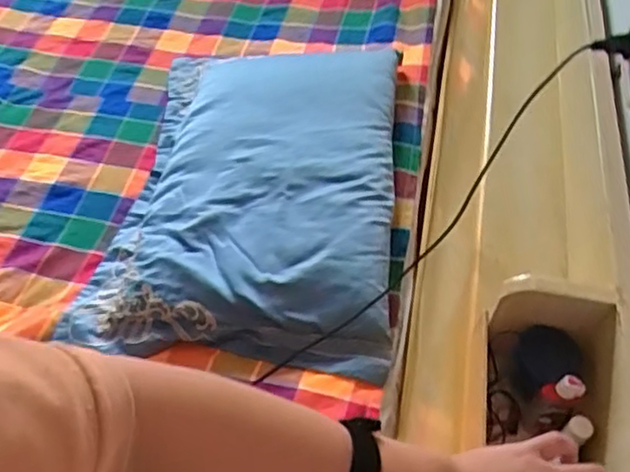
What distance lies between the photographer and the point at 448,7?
5.387ft

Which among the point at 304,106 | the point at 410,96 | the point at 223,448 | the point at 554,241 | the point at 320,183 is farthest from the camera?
the point at 410,96

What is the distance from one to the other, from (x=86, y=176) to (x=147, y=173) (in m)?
0.113

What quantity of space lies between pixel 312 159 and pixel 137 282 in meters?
0.367

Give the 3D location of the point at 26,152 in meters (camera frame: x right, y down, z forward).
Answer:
(-0.550, -0.159, 1.221)

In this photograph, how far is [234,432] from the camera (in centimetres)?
34.6

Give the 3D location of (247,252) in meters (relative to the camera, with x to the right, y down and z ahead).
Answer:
(-0.104, 0.025, 1.014)

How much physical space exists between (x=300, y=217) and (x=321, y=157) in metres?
0.142

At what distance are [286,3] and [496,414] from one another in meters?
1.326

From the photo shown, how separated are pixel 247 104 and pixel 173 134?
6.53 inches

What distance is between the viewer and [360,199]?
1.084 metres

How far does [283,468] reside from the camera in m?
0.356

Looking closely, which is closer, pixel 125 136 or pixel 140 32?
pixel 125 136

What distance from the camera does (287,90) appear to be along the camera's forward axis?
1266 millimetres

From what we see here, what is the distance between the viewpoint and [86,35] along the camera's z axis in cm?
149.6

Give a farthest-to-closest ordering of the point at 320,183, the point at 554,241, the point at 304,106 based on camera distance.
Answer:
1. the point at 304,106
2. the point at 320,183
3. the point at 554,241

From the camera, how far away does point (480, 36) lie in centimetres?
127.4

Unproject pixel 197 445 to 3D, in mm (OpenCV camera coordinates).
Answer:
(-61, 108, 336)

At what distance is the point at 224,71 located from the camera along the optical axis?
137.1cm

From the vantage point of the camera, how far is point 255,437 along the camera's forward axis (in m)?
0.351

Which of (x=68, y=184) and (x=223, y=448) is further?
(x=68, y=184)

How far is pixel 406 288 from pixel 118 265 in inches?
18.63

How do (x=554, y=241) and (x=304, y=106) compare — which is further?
(x=304, y=106)
